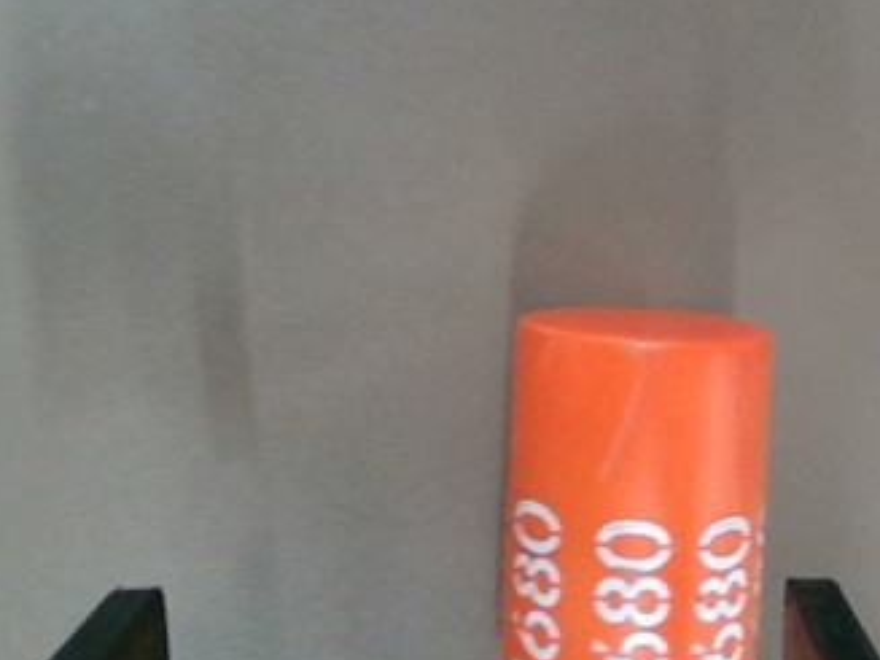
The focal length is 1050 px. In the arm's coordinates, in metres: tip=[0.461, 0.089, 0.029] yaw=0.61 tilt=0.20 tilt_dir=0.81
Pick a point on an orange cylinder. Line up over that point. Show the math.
Orange cylinder: at (636, 445)
Where the gripper would land: (453, 520)
Gap right in the image ≈ 0.027 m
Gap up in the image ≈ 0.024 m
Image right, in the arm's axes = (cos(yaw), sin(yaw)) = (cos(0.61), sin(0.61)) = (0.820, 0.573)
Image up, in the arm's axes = (-sin(yaw), cos(yaw)) = (-0.573, 0.820)
Move = gap right × image right + gap up × image up = 0.027 × (0.820, 0.573) + 0.024 × (-0.573, 0.820) = (0.008, 0.035) m
Goal = tip + move = (0.461, 0.089) + (0.008, 0.035) = (0.469, 0.124) m
Distance to move = √(0.008² + 0.035²) = 0.036 m
Lined up before moving (within 0.02 m)? 0.036 ≥ 0.02, so no
